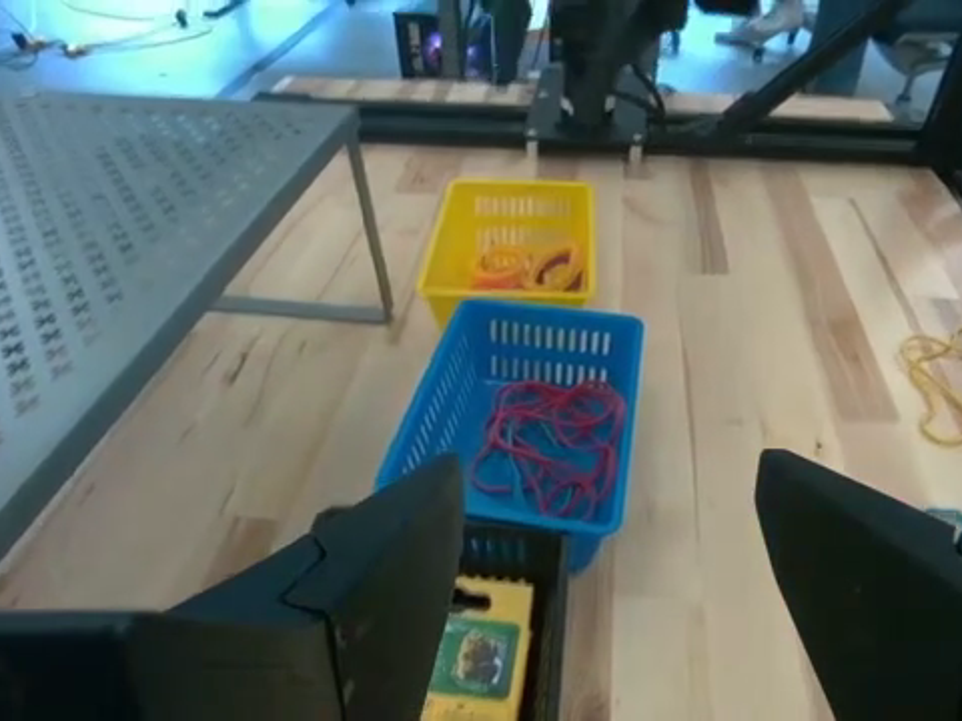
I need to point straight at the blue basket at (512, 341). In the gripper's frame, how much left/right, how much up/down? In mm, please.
left: 41 mm; down: 69 mm
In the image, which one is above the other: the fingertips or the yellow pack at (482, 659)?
the fingertips
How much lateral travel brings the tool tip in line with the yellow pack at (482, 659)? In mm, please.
left: 44 mm
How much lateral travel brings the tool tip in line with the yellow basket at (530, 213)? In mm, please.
left: 35 mm
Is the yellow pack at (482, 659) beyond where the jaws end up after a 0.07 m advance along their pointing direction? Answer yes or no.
yes
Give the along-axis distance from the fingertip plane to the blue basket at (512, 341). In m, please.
0.292 m
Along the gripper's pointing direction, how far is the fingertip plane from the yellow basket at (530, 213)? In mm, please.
438 mm
